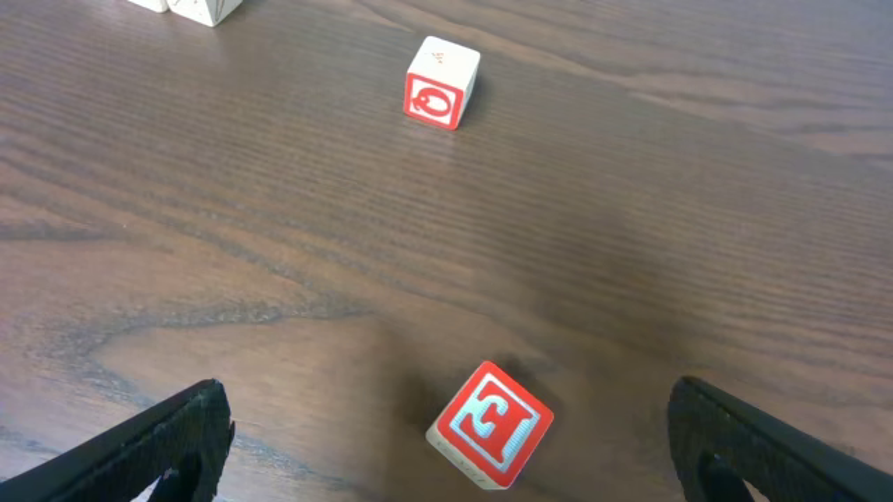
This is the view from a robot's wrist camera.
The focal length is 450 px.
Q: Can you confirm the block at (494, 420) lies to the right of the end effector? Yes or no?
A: Yes
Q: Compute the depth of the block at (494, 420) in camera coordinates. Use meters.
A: 0.150
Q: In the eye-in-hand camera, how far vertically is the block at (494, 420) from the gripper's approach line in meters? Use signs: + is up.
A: -0.043
